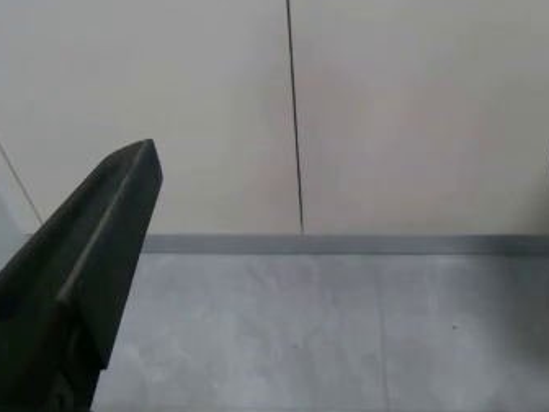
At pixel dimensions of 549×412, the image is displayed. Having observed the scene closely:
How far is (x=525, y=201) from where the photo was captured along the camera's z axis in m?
0.730

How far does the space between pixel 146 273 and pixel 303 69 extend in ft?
1.646

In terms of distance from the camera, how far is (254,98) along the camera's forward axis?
62.7cm

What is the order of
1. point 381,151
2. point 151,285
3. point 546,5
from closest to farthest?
point 546,5
point 381,151
point 151,285

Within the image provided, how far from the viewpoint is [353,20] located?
21.33 inches

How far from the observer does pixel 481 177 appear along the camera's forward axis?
0.698 metres

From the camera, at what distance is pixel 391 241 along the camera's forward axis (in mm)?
895

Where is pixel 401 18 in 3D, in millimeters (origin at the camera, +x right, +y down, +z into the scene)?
(132, -196, 536)

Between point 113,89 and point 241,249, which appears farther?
point 241,249

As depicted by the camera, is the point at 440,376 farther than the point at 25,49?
Yes

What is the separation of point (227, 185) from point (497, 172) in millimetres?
367

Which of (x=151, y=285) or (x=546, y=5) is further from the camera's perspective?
(x=151, y=285)

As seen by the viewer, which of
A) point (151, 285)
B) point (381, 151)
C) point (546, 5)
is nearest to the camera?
point (546, 5)

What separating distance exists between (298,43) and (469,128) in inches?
9.47

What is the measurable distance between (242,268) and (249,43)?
458mm

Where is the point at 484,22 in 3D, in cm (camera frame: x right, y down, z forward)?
(22.0, -19.3, 53.1)

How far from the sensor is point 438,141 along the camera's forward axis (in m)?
0.656

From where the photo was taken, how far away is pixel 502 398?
0.722 meters

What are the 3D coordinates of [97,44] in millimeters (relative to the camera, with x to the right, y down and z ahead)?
(-193, -177, 588)

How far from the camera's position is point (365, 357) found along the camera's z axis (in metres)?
0.788

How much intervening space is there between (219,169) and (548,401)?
1.805 ft

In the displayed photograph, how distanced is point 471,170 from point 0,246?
26.07 inches

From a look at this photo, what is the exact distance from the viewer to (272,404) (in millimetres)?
751
